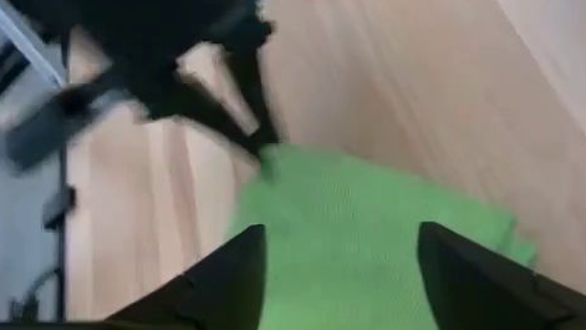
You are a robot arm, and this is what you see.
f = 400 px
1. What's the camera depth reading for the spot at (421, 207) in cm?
Close to 20.6 cm.
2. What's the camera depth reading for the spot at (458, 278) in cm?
Close to 8.2 cm.
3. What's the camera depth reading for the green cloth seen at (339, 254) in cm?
Close to 22.7 cm.
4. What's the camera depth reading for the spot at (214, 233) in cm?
Close to 28.8 cm.
